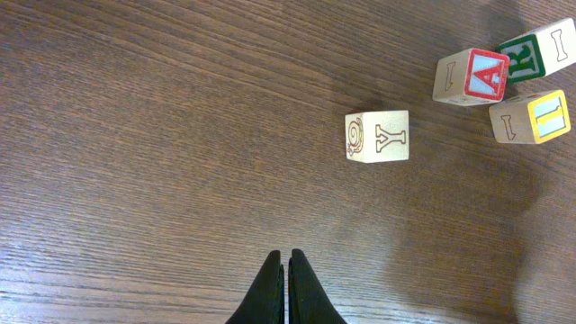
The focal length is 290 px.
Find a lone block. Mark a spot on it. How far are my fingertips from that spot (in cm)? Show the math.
Where the fingertips would meet: pixel (286, 266), depth ≈ 9.5 cm
Lone block: pixel (376, 135), depth ≈ 17.5 cm
Ahead = object depth - fingertip depth = 17.5 - 9.5 = 8.0 cm
Right of the fingertips ≈ 5.3 cm
Down from the fingertips ≈ -5.0 cm
Straight-line distance = √(ahead² + right² + down²) = √(8.0² + 5.3² + (-5.0)²) = 10.8 cm
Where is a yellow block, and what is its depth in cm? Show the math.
Position in the image: (535, 117)
Edges: (525, 95), (534, 144)
Apparent size = √((534 - 525)² + (144 - 95)²) = 50 px
Real size ≈ 3.4 cm
Depth = focal length · real size / apparent size = 290 · 3.4 / 50 = 19.7 cm
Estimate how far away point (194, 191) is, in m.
0.189
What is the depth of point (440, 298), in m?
0.231
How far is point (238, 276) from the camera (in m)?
0.199
